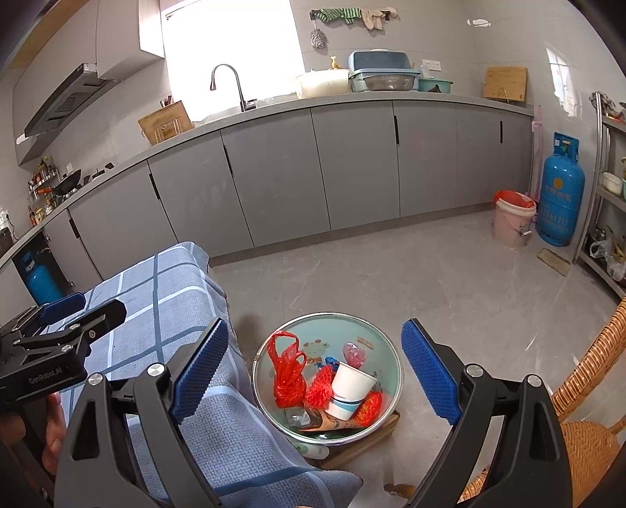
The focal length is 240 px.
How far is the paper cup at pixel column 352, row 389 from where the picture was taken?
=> Close to 32.8cm.
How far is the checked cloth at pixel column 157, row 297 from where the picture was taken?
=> Close to 35.2cm.
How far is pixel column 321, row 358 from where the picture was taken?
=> Close to 46.0cm.
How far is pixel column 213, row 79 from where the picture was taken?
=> Close to 99.1cm.
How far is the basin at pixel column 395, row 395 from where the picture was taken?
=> Close to 26.8cm.
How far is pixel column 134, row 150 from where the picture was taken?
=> Close to 131.7cm.
